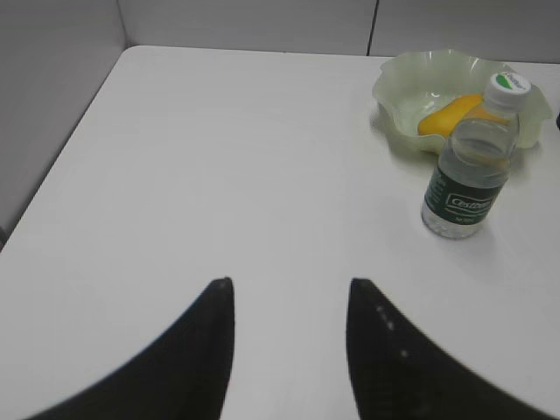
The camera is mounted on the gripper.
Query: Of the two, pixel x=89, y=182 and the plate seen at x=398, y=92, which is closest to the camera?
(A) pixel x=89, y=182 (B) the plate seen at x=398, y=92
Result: (A) pixel x=89, y=182
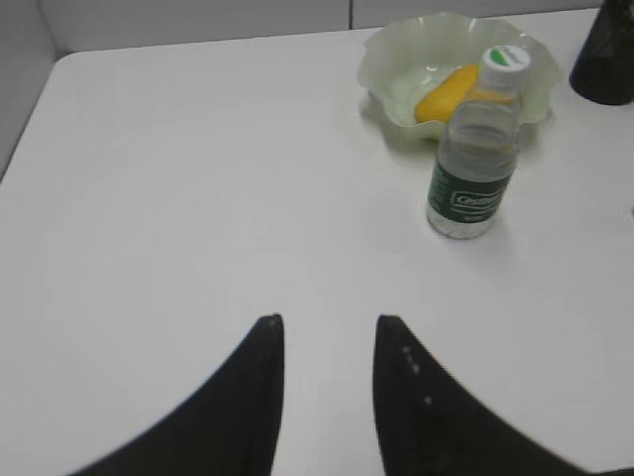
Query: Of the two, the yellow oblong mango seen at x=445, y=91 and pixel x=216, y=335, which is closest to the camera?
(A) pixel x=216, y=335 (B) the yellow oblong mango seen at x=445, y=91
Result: (A) pixel x=216, y=335
